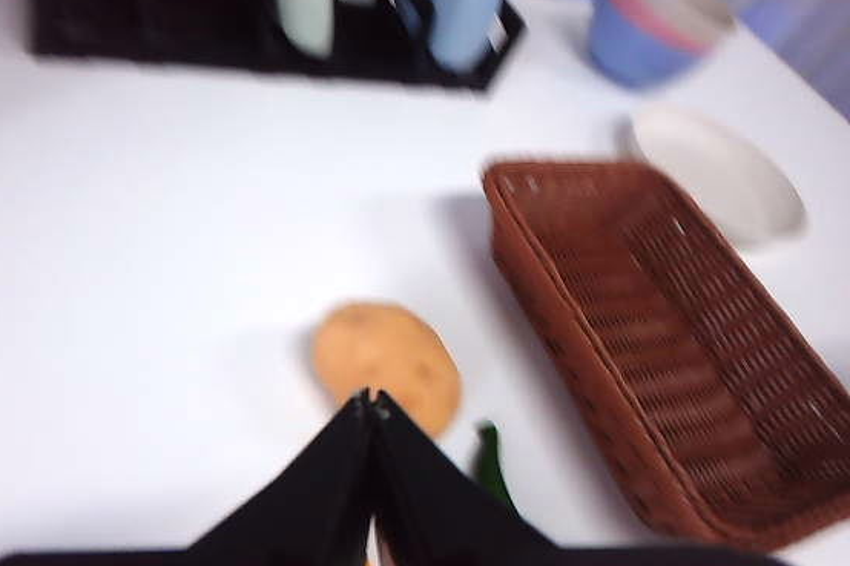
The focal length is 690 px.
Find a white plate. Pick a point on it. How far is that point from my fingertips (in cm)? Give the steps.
Where the fingertips would meet: at (370, 414), depth ~ 13.3 cm
White plate: at (723, 174), depth ~ 74.4 cm
Forward = object depth - fingertip depth = 74.4 - 13.3 = 61.1 cm
Right of the fingertips ~ 37.5 cm
Down from the fingertips ~ -13.3 cm
Distance = sqrt(forward**2 + right**2 + down**2) = sqrt(61.1**2 + 37.5**2 + (-13.3)**2) = 72.9 cm
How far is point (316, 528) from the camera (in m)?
0.08
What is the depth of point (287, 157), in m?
0.52
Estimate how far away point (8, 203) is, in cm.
40.4
